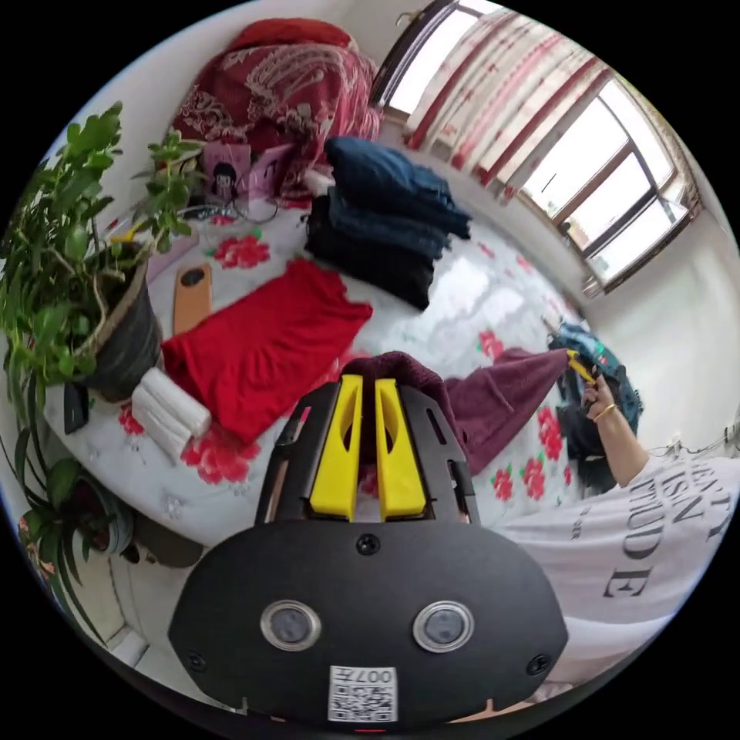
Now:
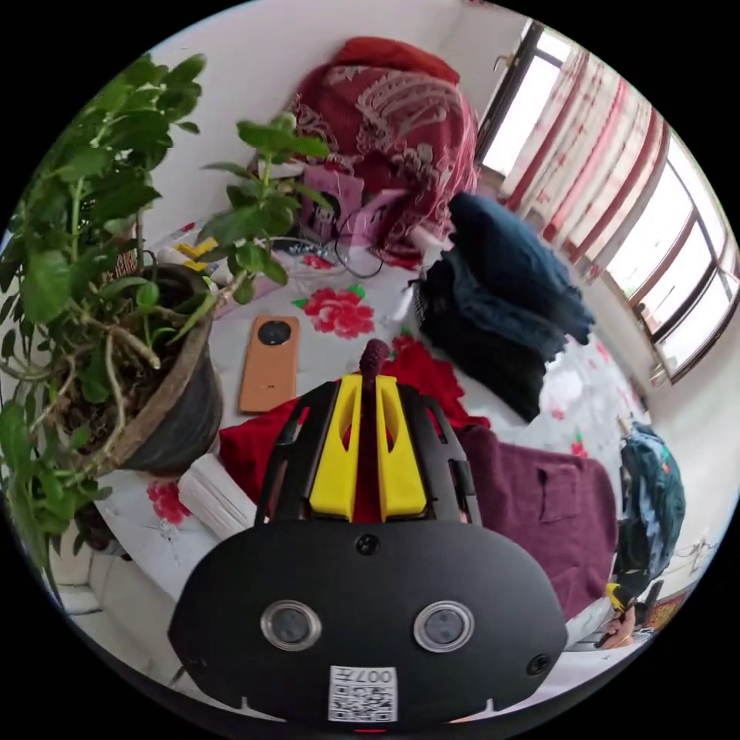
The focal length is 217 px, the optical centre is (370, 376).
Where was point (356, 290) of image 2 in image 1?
[254, 233]
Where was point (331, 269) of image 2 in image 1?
[234, 222]
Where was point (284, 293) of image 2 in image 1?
[197, 249]
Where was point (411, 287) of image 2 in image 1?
[303, 221]
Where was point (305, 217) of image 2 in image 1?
[209, 186]
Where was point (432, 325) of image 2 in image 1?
[313, 243]
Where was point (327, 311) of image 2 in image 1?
[232, 253]
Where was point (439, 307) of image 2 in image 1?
[315, 228]
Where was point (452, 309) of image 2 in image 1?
[327, 227]
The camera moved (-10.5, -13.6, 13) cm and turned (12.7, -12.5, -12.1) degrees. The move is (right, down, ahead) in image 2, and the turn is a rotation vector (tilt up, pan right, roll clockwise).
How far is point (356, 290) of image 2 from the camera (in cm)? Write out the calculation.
In image 1: (254, 233)
Lens distortion: too large to triangulate
Estimated depth ~ 56.1 cm
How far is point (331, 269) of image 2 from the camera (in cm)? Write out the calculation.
In image 1: (234, 222)
Lens distortion: too large to triangulate
Estimated depth ~ 58.6 cm
